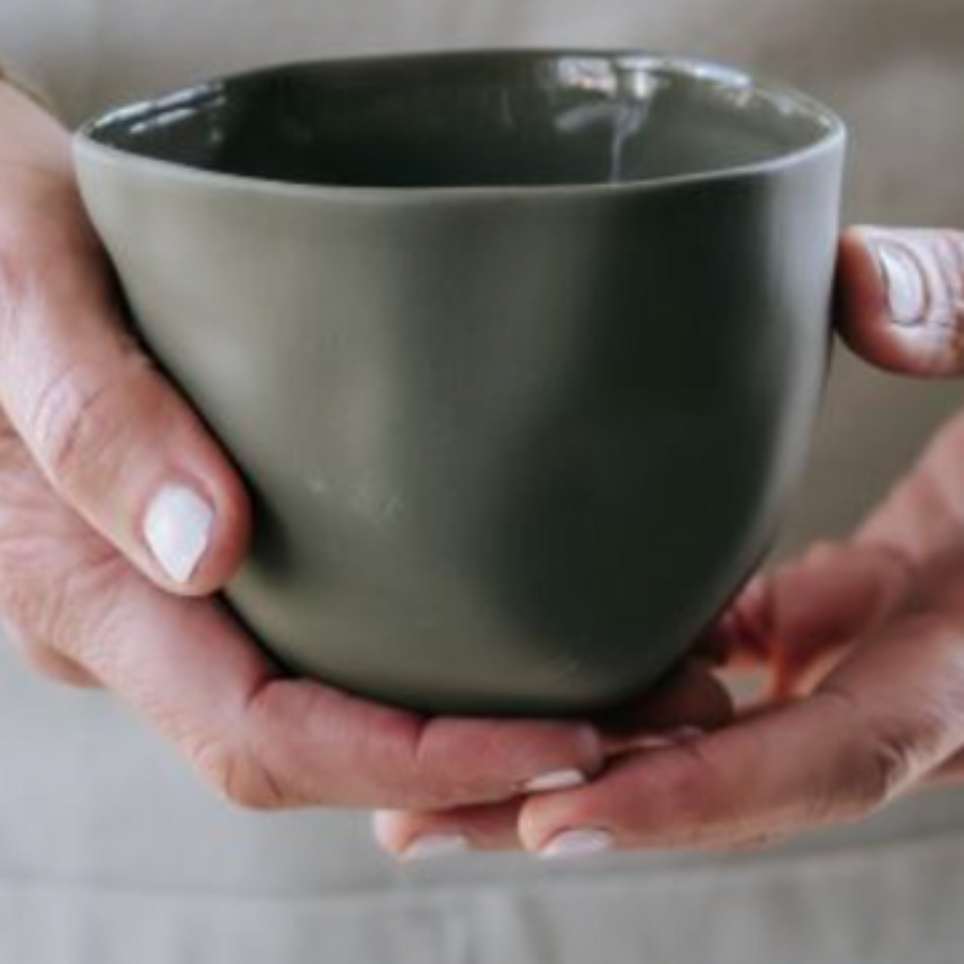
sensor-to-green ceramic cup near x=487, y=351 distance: 41.8 cm
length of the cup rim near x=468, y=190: 10.5 cm
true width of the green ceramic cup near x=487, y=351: 10.5 cm
